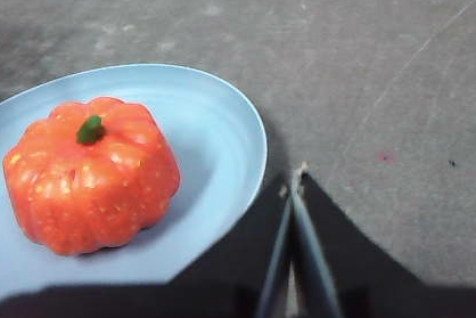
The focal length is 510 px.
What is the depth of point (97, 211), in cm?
23.0
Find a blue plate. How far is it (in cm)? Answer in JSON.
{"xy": [228, 132], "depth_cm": 31.8}
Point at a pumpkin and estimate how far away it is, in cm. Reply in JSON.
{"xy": [91, 174], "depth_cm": 23.0}
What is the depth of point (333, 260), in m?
0.085
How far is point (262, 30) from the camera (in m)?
0.431
